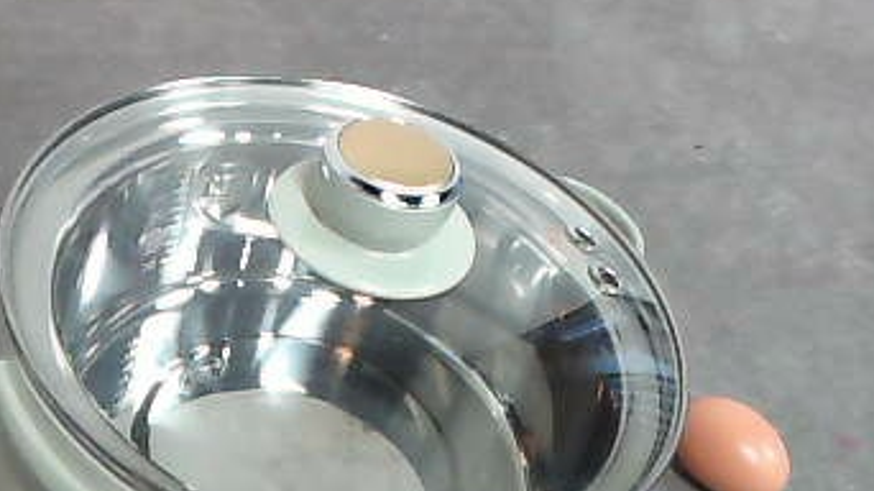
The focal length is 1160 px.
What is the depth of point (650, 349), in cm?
42.8
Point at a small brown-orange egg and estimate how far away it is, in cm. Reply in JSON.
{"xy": [729, 453], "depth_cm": 54.5}
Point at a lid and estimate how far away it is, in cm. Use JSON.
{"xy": [343, 333], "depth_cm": 50.0}
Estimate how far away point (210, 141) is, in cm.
45.2
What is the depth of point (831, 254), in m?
0.73
